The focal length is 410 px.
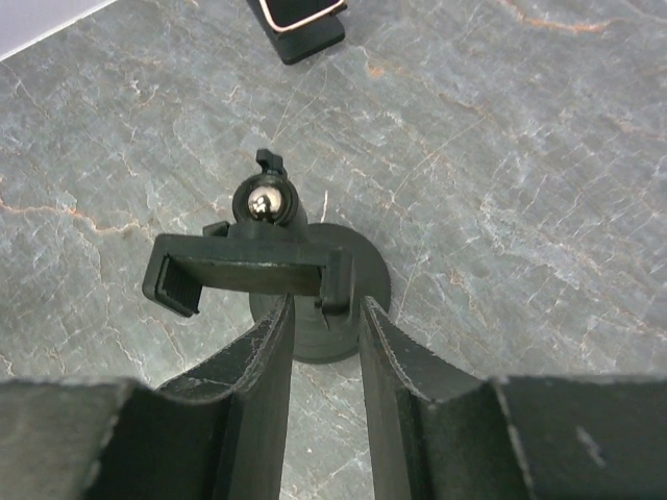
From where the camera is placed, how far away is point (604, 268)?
31.1cm

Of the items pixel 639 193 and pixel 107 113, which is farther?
pixel 107 113

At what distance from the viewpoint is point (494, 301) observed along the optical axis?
0.312 metres

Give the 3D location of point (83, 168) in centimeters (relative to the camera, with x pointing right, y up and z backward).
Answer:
(-24.2, 8.1, -39.5)

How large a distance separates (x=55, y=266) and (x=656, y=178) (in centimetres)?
52.0

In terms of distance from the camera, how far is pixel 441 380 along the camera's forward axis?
0.248 ft

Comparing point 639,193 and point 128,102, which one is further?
point 128,102

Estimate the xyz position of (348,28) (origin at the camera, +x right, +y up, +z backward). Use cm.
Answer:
(1.7, 22.6, -41.2)

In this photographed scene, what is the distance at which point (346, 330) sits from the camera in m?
0.309

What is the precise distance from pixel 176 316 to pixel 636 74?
0.453 metres

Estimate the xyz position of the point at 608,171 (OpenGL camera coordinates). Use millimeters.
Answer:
(229, 66, -334)

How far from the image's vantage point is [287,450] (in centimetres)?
29.6

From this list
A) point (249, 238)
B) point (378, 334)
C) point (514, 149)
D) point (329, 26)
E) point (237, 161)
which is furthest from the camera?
point (329, 26)

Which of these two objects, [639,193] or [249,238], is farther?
[639,193]

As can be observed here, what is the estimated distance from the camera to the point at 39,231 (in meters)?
0.378

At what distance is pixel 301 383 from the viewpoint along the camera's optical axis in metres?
0.309

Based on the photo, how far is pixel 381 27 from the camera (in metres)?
0.407

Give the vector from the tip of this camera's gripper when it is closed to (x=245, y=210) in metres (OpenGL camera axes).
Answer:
(-0.032, 0.036, -0.011)

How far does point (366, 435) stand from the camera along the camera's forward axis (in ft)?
0.961

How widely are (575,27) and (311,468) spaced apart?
1.480ft

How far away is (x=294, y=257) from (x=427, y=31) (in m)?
0.357

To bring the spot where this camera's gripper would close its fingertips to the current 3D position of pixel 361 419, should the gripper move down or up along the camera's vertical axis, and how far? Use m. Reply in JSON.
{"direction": "down", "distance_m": 0.103}

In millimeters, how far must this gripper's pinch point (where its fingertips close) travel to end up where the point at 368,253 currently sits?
179

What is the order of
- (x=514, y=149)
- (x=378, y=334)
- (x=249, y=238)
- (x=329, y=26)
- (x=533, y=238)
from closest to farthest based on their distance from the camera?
(x=378, y=334) < (x=249, y=238) < (x=533, y=238) < (x=514, y=149) < (x=329, y=26)

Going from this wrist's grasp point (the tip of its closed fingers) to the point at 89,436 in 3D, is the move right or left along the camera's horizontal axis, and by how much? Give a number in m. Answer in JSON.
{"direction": "left", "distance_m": 0.017}

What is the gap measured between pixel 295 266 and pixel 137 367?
0.255 m
